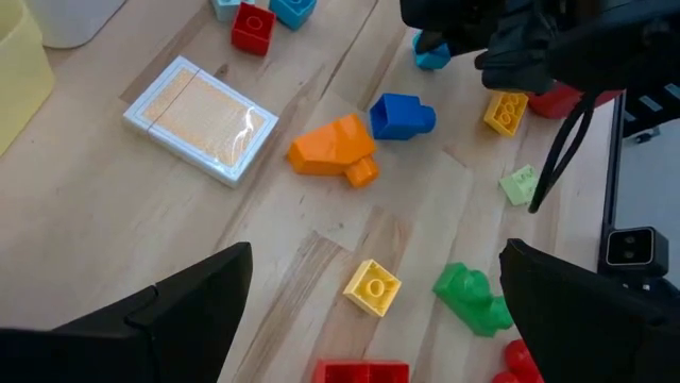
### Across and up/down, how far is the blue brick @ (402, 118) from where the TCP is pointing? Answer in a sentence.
Correction is 4.2 cm to the right and 1.4 cm up.

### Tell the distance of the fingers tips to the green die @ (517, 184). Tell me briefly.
30.2 cm, roughly.

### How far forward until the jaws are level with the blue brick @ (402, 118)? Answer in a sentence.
That'd be 21.8 cm.

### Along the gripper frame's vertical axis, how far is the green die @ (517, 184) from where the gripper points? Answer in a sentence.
The gripper's vertical error to the green die @ (517, 184), expressed in its own frame, is 5.6 cm down.

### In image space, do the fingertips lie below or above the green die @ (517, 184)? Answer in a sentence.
In the image, the fingertips are below the green die @ (517, 184).

